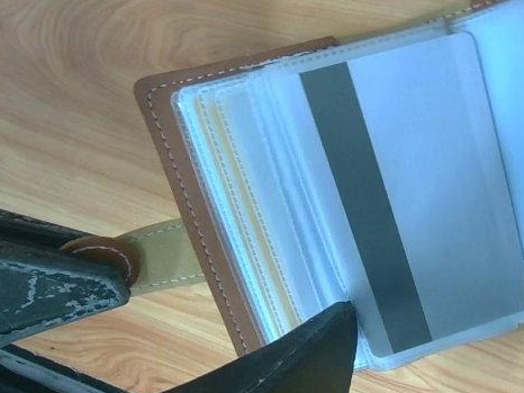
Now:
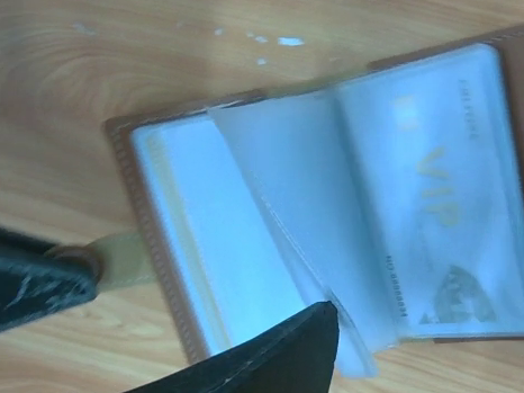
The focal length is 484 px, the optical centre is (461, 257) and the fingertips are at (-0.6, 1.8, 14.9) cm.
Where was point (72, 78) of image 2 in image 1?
[128, 23]
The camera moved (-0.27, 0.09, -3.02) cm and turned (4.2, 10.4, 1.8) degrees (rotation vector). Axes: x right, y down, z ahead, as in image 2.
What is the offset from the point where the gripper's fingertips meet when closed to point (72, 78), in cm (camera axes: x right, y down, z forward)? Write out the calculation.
Match in image 1: (128, 23)
Lens distortion: small
With the camera's turn undone = (128, 23) rotated by (-4.2, -10.4, -1.8) degrees = (-14, 45)
Shift in x = -14 - 72 = -86 px
Pixels from centre = -14 - 461 = -475 px
Depth = (focal length × move right - pixels from centre × move ahead) / shift = (484 × (-0.27) - (-475) × (-3.02)) / (-86) = (-130.68 - 1434.5) / (-86) = -1565.18 / (-86) = 18.2 cm
Right of the camera ≈ -14.9 cm
Down from the camera ≈ -6.8 cm
Offset = (right, down, depth) - fingertips = (-14.9, -6.8, 18.2) - (-0.6, 1.8, 14.9) = (-14.3, -8.6, 3.3) cm
Would the fingertips close on that exact spot? no
